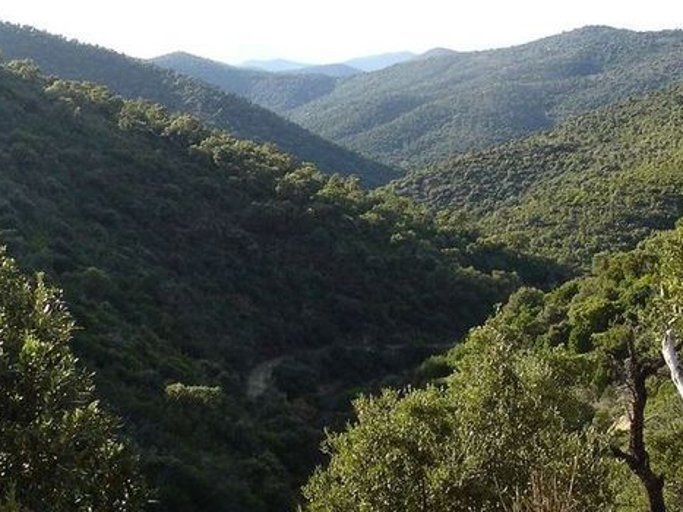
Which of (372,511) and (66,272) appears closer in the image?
(372,511)

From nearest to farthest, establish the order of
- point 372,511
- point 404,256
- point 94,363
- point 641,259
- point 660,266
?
point 660,266 → point 372,511 → point 94,363 → point 641,259 → point 404,256

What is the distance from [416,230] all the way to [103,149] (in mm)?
24324

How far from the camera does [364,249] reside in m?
56.8

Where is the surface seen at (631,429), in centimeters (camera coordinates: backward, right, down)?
(-1234, 425, 257)

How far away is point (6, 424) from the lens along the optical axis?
5.33 meters

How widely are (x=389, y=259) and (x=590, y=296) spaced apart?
49.1 ft

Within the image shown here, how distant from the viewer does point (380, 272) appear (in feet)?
185

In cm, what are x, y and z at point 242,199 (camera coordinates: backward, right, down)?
(-5782, -722, -404)

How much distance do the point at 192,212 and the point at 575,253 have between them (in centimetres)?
3269

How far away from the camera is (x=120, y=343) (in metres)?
36.4

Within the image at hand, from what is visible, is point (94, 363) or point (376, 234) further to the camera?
point (376, 234)

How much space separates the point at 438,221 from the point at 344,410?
1133 inches

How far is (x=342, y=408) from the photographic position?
146 feet

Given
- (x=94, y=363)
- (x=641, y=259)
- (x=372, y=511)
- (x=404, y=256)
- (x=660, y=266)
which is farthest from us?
(x=404, y=256)

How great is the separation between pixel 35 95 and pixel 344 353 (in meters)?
29.8

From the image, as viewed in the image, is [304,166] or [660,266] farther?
[304,166]

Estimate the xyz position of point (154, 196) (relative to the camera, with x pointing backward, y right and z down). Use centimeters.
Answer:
(-5328, -1257, -396)

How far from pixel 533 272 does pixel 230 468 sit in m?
36.6

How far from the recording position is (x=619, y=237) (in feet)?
218

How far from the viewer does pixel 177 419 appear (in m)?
34.8

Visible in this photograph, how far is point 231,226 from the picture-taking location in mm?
54740

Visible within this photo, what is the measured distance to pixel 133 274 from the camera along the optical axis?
44263 millimetres
